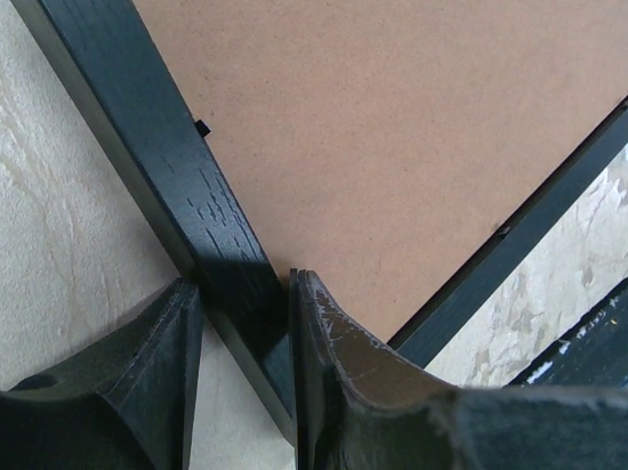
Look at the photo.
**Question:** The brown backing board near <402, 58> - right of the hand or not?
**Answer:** yes

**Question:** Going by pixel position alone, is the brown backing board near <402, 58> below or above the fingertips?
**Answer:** The brown backing board near <402, 58> appears above the fingertips in the frame.

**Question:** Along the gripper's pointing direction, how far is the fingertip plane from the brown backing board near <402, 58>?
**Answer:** Estimated 7.3 cm.

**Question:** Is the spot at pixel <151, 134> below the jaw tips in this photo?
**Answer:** No.

